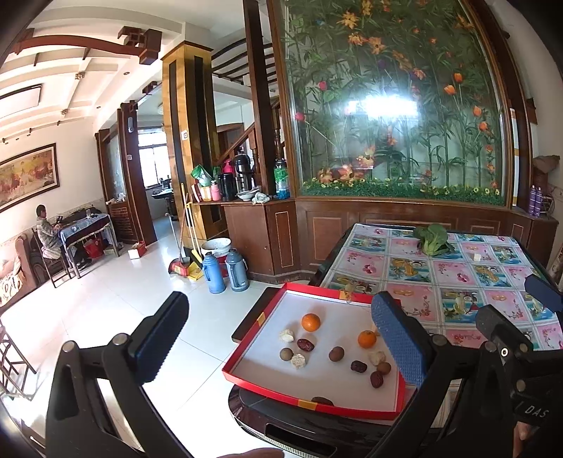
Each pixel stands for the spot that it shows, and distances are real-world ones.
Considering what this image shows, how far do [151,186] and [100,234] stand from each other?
185.4 cm

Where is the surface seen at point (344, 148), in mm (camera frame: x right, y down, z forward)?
(477, -611, 1450)

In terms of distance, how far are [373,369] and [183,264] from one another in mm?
2264

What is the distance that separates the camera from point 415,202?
126.5cm

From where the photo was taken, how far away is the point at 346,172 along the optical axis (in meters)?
1.488

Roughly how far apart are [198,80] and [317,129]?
1453 millimetres

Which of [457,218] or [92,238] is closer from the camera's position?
[457,218]

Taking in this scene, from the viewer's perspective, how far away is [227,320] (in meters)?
1.472

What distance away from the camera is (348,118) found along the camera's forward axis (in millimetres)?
1352

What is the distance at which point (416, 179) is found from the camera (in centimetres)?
129.7

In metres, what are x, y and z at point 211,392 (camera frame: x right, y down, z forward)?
(-0.361, 0.857, 0.879)

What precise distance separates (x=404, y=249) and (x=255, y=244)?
52.22 inches

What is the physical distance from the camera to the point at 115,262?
2569 millimetres

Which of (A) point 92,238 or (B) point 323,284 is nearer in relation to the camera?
(B) point 323,284

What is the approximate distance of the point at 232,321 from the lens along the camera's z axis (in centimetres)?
145.2

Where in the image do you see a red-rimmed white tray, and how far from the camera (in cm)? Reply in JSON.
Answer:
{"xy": [246, 352], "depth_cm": 32.3}

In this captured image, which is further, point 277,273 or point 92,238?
point 92,238

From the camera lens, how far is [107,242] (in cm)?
303.9

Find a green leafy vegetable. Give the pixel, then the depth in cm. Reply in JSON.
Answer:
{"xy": [431, 240], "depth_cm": 55.6}
